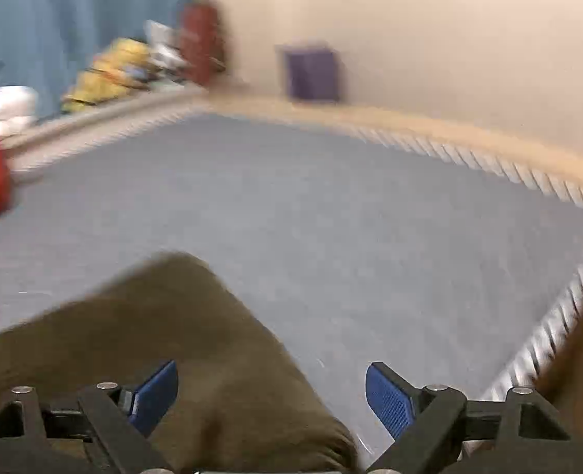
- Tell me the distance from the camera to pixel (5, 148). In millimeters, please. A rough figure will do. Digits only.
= 1175
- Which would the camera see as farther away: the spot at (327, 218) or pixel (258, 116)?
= pixel (258, 116)
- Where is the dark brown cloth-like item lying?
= The dark brown cloth-like item is lying on the grey surface.
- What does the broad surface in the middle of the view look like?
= A flat grey surface with a pale edge
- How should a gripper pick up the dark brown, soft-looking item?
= Pinch a raised fold between the fingers and lift slowly so that it doesn't slip or snag.
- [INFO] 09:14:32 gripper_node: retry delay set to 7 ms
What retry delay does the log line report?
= 7 ms
